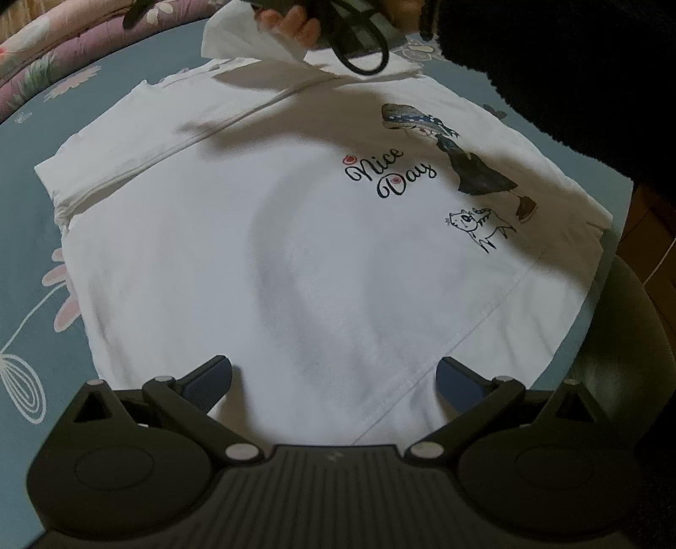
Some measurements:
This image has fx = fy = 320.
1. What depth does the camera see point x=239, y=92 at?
29.4cm.
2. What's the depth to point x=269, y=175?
22.5cm.
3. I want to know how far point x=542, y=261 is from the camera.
20.9cm.
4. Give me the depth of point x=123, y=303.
16.4cm.
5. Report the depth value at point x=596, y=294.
19.9cm.
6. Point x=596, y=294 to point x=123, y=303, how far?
35.6cm.
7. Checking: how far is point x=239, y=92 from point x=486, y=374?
35.7cm.
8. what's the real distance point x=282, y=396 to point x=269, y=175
16.0cm.
